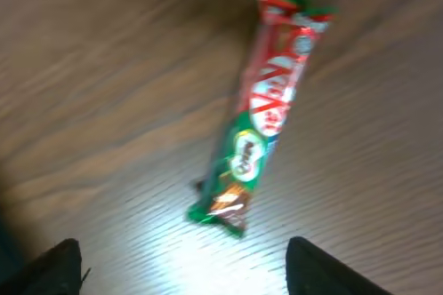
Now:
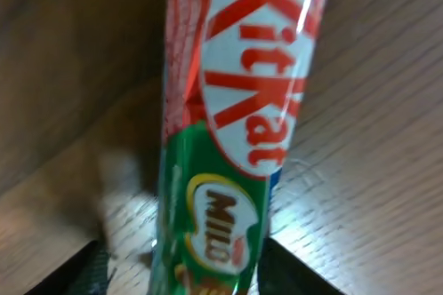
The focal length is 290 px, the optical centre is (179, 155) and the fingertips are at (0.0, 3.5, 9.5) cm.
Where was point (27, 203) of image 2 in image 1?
[154, 141]
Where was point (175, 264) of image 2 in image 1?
[219, 174]
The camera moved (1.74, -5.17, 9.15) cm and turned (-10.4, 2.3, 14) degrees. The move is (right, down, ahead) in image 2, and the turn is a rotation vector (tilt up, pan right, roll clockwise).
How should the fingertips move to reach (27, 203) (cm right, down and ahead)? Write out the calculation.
In image 1: (154, 141)
Lens distortion: small
Corrected for the turn = (154, 141) rotated by (10.4, -2.3, -14) degrees = (132, 96)
Parallax in y = 96 - 203 = -107 px
Pixels from centre = 96 - 155 = -59 px
Depth = (focal length · move down - pixels from centre · move ahead) / parallax = (290 · (-5.17) - (-59) · 9.15) / (-107) = (-1499.3 - (-539.85)) / (-107) = -959.45 / (-107) = 9.0 cm
Right of the camera = (x - centre x) · depth / focal length = (27 - 179) · 9.0 / 290 = -4.7 cm
Down from the camera = (y - centre y) · depth / focal length = (203 - 155) · 9.0 / 290 = 1.5 cm
From the fingertips = (right, down, depth) - fingertips = (-4.7, 1.5, 9.0) - (0.0, 3.5, 9.5) = (-4.7, -2.0, -0.5) cm
Between the fingers? no
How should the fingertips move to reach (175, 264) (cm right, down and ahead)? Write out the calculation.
In image 1: (219, 174)
Lens distortion: small
Corrected for the turn = (219, 174) rotated by (10.4, -2.3, -14) degrees = (205, 113)
Parallax in y = 113 - 264 = -151 px
Pixels from centre = 113 - 155 = -42 px
Depth = (focal length · move down - pixels from centre · move ahead) / parallax = (290 · (-5.17) - (-42) · 9.15) / (-151) = (-1499.3 - (-384.3)) / (-151) = -1115 / (-151) = 7.4 cm
Right of the camera = (x - centre x) · depth / focal length = (175 - 179) · 7.4 / 290 = -0.1 cm
Down from the camera = (y - centre y) · depth / focal length = (264 - 155) · 7.4 / 290 = 2.8 cm
From the fingertips = (right, down, depth) - fingertips = (-0.1, 2.8, 7.4) - (0.0, 3.5, 9.5) = (-0.1, -0.7, -2.1) cm
Between the fingers? maybe
